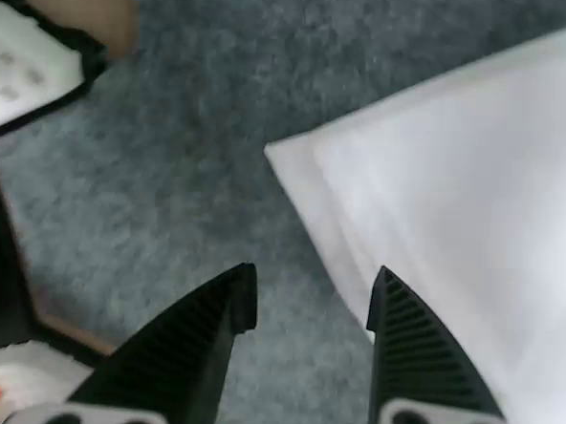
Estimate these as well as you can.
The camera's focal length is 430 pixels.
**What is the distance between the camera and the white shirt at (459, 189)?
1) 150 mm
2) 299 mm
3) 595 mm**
1)

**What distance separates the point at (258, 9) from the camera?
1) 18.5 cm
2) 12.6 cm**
2)

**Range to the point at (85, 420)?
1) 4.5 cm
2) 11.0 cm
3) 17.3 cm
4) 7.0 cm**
4)

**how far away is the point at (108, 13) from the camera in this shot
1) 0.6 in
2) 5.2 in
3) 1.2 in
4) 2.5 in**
2)

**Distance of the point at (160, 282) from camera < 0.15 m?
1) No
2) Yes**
1)

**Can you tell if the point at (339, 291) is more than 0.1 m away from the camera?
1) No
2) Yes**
2)

